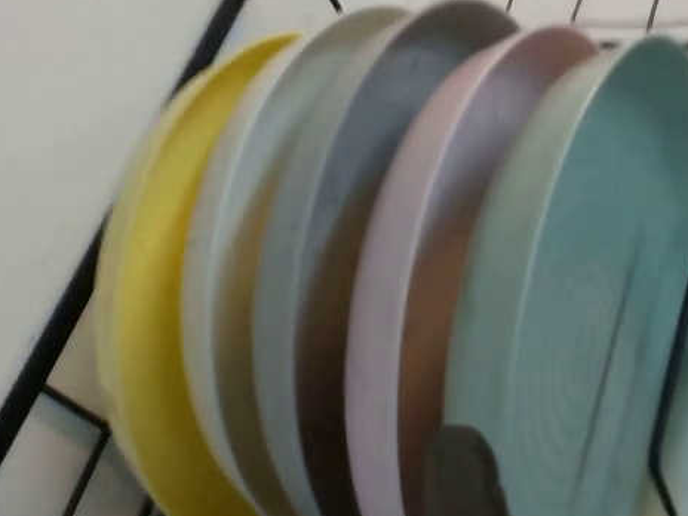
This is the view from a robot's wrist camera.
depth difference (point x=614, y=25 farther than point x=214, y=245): 0.261 meters.
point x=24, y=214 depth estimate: 0.347 meters.
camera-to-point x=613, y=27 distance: 0.512 meters.
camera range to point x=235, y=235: 0.255 meters.
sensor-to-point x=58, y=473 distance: 0.376 meters.
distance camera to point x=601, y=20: 0.518 meters.
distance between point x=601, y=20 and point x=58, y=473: 0.375 meters.
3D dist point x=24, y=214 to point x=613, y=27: 0.338 meters.
